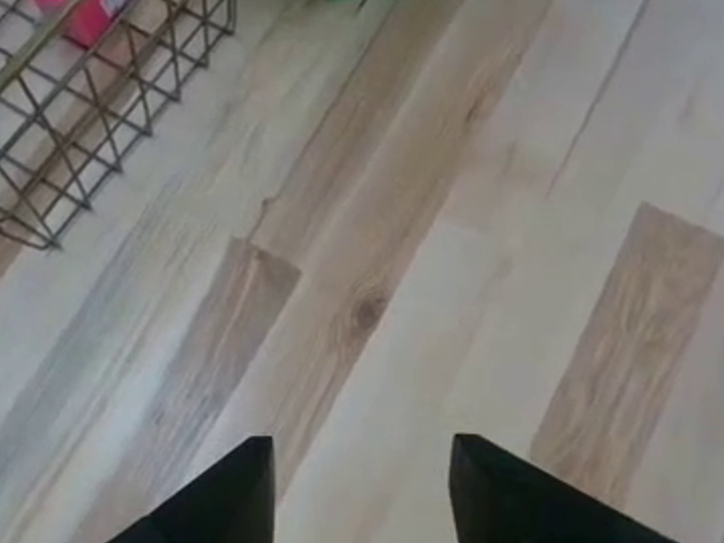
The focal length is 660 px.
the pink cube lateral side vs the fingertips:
left
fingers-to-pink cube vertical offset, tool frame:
0.098 meters up
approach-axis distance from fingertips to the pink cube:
0.286 meters
